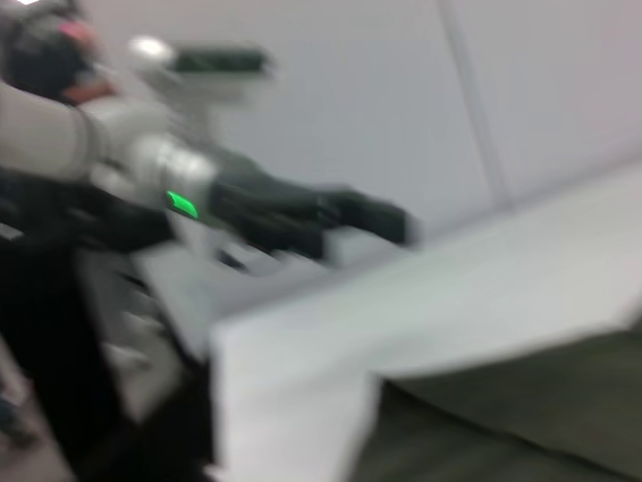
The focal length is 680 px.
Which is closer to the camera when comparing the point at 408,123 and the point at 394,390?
the point at 394,390

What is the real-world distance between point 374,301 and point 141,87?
37.0 centimetres

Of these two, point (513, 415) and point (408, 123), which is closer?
point (513, 415)

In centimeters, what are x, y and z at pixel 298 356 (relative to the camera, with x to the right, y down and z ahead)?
(-2.2, 11.3, 67.0)

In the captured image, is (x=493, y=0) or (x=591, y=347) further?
(x=493, y=0)

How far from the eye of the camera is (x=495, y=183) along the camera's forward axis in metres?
0.885

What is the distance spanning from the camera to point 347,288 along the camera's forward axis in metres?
0.813

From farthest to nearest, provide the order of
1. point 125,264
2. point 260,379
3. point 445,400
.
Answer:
1. point 125,264
2. point 260,379
3. point 445,400

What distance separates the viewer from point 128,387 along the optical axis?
2860 millimetres

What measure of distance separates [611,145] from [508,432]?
58.8 centimetres

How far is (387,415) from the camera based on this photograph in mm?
476

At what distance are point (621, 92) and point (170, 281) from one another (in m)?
1.113

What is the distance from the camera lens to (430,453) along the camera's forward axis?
431 mm

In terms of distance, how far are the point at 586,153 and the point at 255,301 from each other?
0.464 metres

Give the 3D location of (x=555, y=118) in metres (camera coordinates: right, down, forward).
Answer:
(0.295, -0.155, 0.875)

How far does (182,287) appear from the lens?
5.441 feet

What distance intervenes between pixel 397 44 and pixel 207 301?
0.988m

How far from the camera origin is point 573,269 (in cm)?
64.5

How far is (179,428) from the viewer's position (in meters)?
0.724

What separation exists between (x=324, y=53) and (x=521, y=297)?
1.258 ft

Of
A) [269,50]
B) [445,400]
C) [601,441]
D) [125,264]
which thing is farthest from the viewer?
[125,264]

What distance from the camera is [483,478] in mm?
394

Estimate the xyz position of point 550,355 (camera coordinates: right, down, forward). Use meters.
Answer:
(0.156, 0.078, 0.472)
